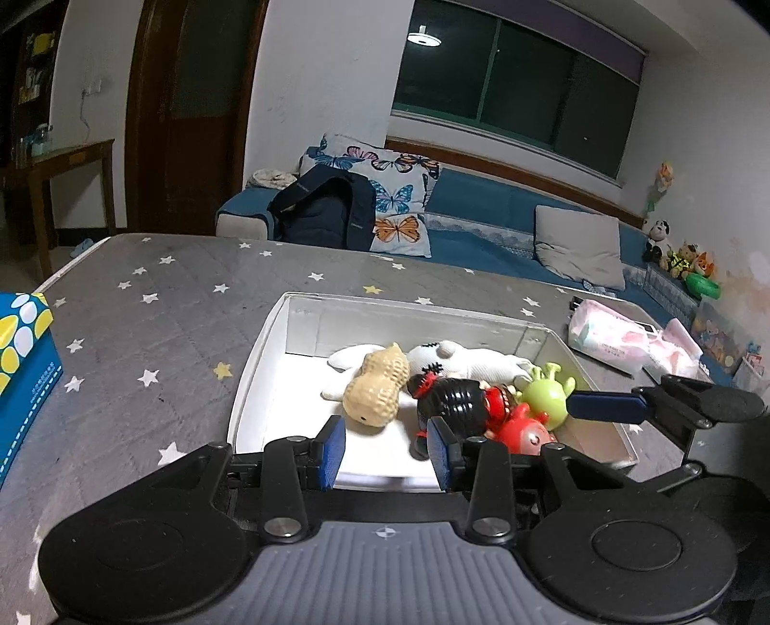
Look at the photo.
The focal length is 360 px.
### Suppose a tracker confused the two and placed the green alien toy at (546,392) at the tan peanut toy at (377,386)'s location. In the image, is its error toward the left or right?
A: right B: left
B

### Suppose the frame were flipped horizontally; would the tan peanut toy at (377,386) then be rightward of the green alien toy at (546,392)?
A: yes B: no
A

### Which way should the camera pan to push the red round toy at (525,434) further from the centre of the view, right or left?
A: left B: right
A

### Moving at the same steady speed straight from the camera, which could the gripper reach last, the pink tissue pack or the green alien toy at (546,392)?
A: the green alien toy B: the pink tissue pack
B

### Would a robot be mistaken if it reported that the white stuffed toy at (462,360) appears left of the pink tissue pack in the camera image?
A: no B: yes
A

### Does reaching the pink tissue pack with the camera take a longer move than reaching the green alien toy at (546,392)?
A: no B: yes
B

